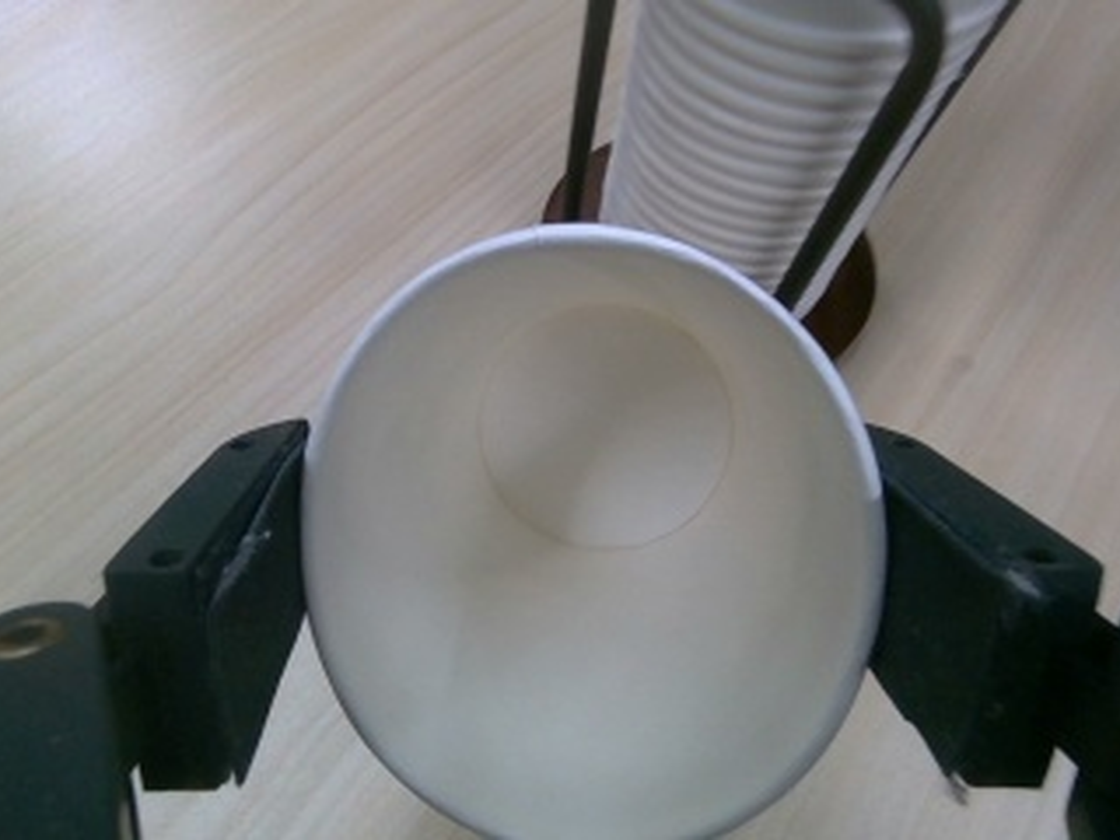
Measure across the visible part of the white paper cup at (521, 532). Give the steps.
Real span ≈ 6.4 cm
Opposite edges: (306, 532), (880, 532)
Span in pixels = 880 − 306 = 574 px
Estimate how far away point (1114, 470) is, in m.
0.224
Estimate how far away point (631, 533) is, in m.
0.125
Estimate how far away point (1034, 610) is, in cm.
6.3
